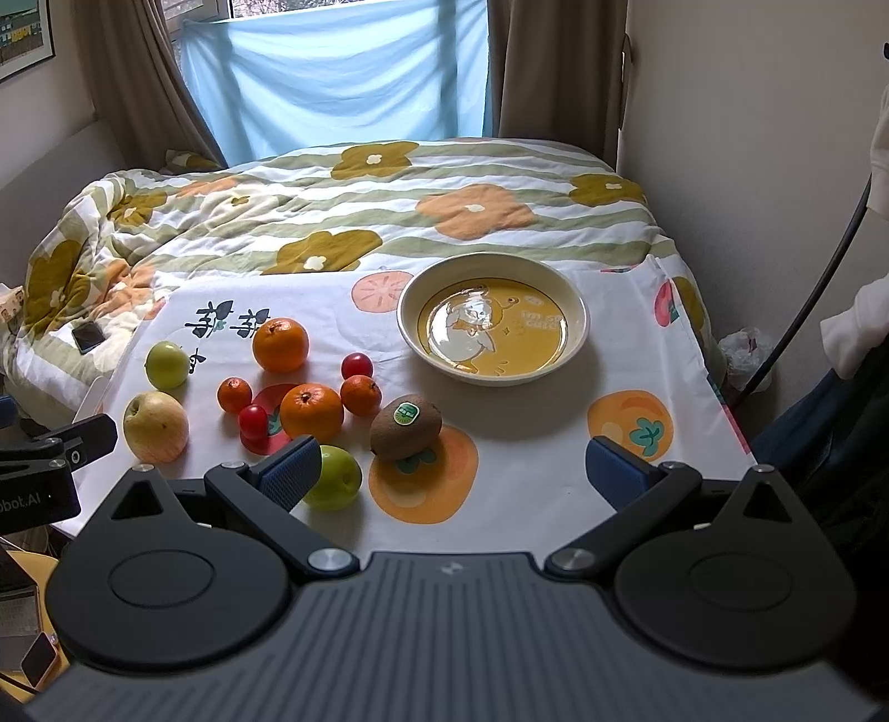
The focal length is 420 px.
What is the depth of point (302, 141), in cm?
156.9
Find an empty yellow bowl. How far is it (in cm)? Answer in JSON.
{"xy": [492, 327], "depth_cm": 44.9}
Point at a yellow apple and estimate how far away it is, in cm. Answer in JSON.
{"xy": [156, 426], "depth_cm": 30.9}
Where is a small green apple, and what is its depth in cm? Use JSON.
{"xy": [334, 477], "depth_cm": 29.0}
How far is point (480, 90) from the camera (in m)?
1.490
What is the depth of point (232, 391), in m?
0.367
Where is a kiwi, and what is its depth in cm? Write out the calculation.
Location: (406, 427)
Edge pixels: (369, 444), (438, 411)
Apparent span = √((438 - 369)² + (444 - 411)²) = 76 px
Actual span ≈ 6.4 cm
Distance from the camera = focal length × actual span / apparent span = 420 × 6.4 / 76 = 35.4 cm
